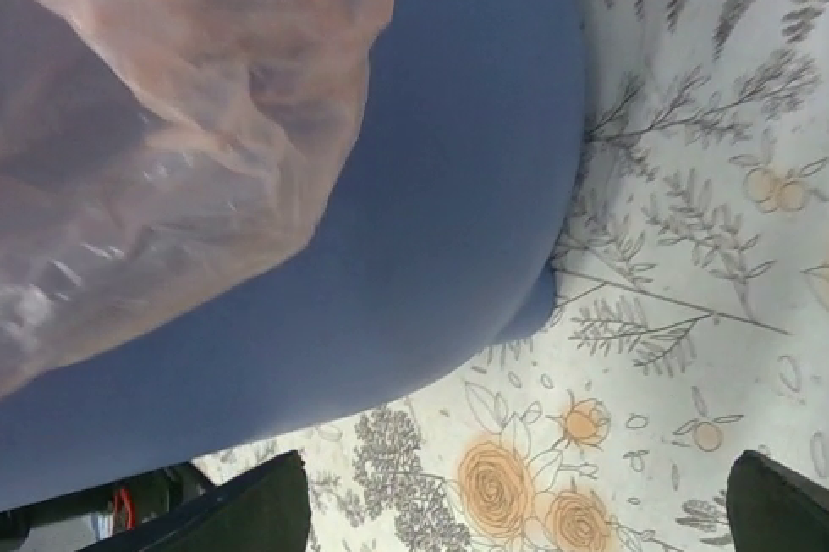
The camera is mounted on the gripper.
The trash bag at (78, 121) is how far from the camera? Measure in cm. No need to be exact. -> 8 cm
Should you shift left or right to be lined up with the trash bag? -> left
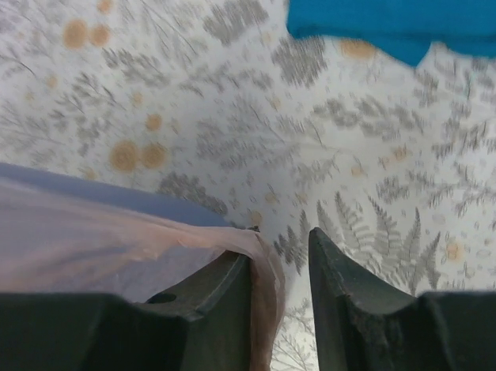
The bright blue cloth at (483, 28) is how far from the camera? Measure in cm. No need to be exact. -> 28 cm
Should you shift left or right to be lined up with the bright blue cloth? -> right
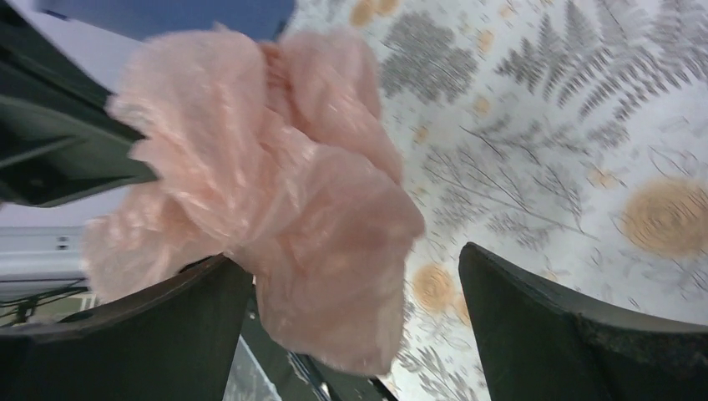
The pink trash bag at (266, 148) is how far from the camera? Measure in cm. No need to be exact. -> 11 cm
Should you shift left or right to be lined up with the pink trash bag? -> left
